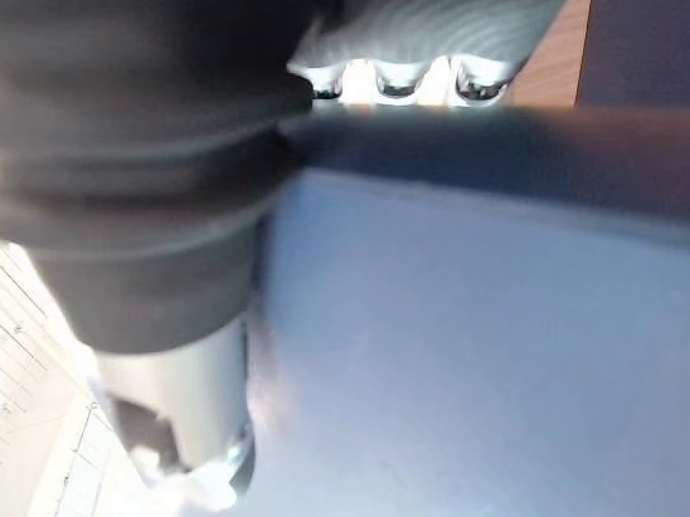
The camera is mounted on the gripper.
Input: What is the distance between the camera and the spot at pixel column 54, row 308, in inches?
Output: It's 2.4 inches away.
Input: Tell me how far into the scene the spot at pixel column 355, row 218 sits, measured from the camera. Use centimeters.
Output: The camera is 6.4 centimeters from the spot at pixel column 355, row 218.
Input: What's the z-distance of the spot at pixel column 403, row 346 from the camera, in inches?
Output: About 2.7 inches.
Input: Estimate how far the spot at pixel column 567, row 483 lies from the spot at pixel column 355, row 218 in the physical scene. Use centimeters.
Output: 5.4 centimeters or so.
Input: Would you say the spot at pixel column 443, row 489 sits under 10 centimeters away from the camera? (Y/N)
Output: Y
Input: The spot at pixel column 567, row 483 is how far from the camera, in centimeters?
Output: About 6.5 centimeters.
